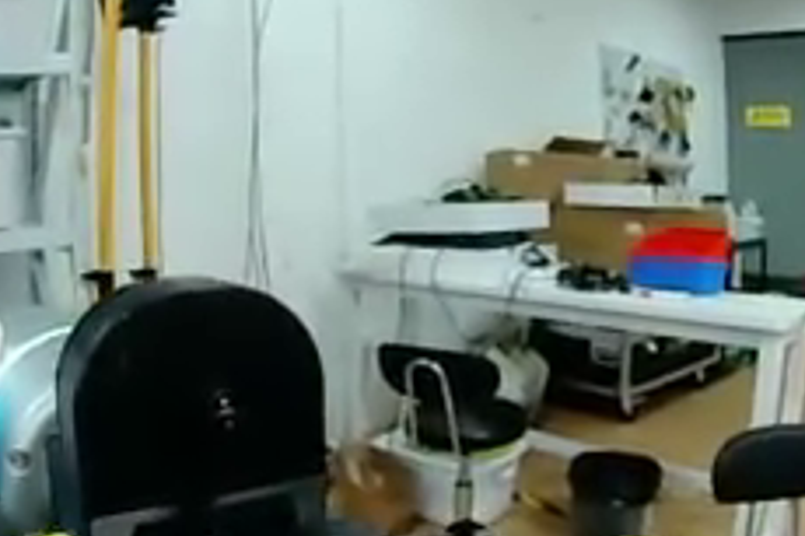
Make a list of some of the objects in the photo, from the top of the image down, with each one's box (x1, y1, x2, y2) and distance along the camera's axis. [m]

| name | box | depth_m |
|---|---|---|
| cardboard box | [483, 151, 648, 203] | 3.045 |
| cardboard box | [550, 203, 728, 273] | 2.894 |

